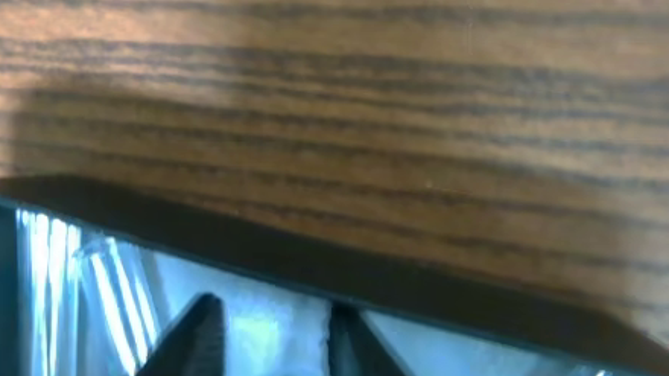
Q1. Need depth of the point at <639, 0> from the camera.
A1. 12.1 cm or so.

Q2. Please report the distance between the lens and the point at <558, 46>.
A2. About 12.2 cm.

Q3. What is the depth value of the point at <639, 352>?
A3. The point at <639, 352> sits about 11.3 cm away.

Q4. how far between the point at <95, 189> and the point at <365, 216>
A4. Straight line: 7.2 cm.

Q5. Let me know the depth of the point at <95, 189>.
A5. Depth: 12.7 cm.

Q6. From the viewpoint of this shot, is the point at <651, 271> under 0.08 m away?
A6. no

